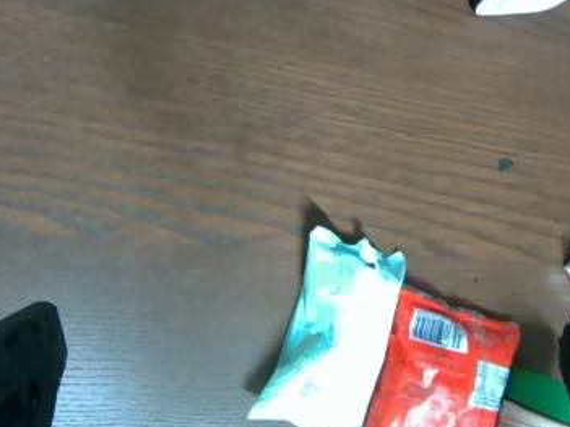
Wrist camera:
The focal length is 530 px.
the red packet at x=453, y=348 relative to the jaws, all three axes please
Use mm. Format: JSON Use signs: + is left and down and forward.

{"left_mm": -101, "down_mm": 213, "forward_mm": 194}

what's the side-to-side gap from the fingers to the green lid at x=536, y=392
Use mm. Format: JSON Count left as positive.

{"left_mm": -166}

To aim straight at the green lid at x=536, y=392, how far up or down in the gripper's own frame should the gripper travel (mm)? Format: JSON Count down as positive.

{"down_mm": 254}

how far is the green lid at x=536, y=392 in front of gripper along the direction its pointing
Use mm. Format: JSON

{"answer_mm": 192}

